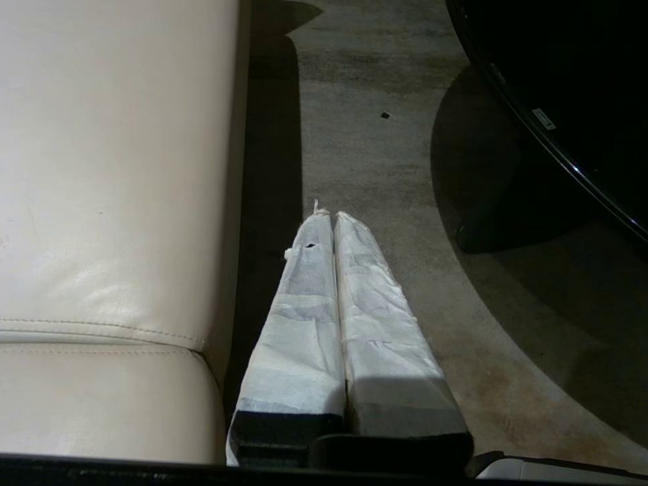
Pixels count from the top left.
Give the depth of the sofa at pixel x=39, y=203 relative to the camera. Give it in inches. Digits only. 11.7
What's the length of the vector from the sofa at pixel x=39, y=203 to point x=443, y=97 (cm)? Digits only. 93.5
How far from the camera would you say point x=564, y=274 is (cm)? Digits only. 85.6
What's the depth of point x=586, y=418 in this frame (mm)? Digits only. 730
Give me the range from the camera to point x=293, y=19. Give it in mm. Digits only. 1111
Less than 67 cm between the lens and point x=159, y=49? Yes.
